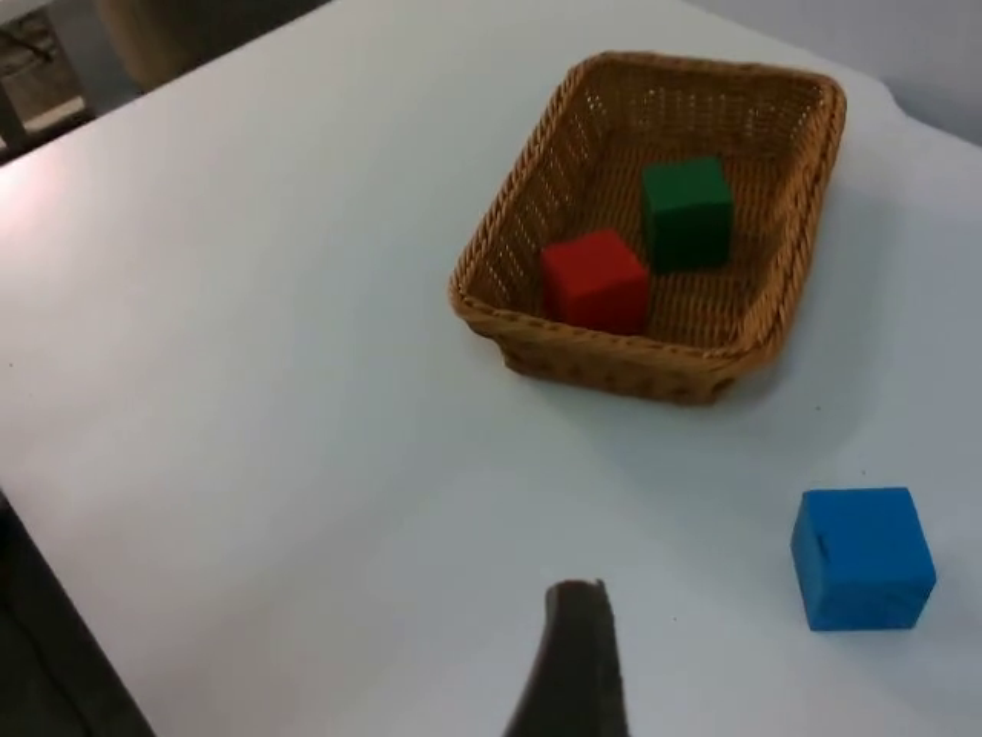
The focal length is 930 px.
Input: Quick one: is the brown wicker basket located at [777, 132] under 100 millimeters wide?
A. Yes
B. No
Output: B.
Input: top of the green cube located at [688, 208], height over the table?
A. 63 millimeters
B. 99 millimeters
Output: A.
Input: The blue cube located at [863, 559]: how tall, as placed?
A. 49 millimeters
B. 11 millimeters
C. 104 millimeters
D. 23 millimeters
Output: A.
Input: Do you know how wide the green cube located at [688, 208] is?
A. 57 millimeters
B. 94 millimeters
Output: A.
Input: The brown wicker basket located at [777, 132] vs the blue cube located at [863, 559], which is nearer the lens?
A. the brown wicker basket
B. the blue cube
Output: B.
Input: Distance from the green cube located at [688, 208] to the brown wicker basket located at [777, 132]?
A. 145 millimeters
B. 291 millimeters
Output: A.
